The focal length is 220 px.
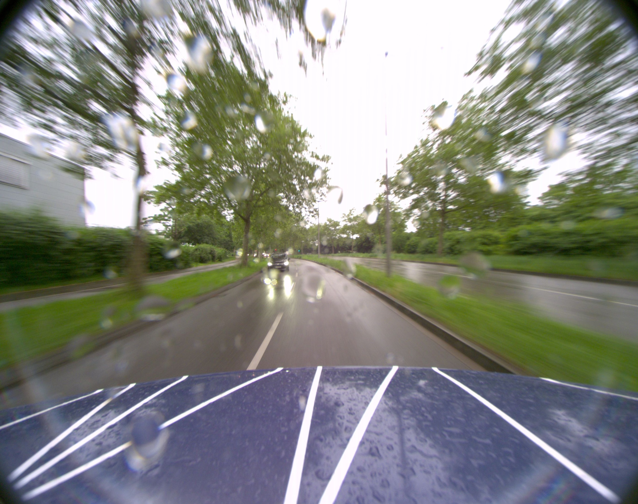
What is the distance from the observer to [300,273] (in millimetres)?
18034

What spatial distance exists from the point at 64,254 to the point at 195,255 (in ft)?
60.8

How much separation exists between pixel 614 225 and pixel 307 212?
948 inches

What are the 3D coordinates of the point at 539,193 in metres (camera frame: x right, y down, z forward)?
(31.49, -8.78, 32.14)

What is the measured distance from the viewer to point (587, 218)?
2299 centimetres

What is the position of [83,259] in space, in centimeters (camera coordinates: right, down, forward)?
(-1278, 24, 1208)

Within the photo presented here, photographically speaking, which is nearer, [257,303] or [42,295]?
[257,303]

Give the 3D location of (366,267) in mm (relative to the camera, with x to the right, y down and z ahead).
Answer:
(3231, 891, 15504)

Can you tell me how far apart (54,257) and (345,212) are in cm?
4975

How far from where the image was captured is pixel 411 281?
8.13m

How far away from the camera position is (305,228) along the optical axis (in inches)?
2649

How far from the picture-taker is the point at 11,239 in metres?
9.26

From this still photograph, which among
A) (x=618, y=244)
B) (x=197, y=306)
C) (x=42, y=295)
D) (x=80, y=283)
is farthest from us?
(x=618, y=244)

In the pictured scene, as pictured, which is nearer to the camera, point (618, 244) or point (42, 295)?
point (42, 295)

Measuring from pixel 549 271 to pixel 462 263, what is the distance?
6.48m

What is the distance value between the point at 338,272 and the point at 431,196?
1294cm

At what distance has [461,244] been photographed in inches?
1191

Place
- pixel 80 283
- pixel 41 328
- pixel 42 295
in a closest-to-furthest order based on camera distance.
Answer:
pixel 41 328
pixel 42 295
pixel 80 283

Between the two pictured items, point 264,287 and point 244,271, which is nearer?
point 264,287

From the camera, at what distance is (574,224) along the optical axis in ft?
64.4

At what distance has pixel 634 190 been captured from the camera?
24.1m

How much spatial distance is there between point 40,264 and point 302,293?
12.7 meters

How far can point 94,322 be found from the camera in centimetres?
525
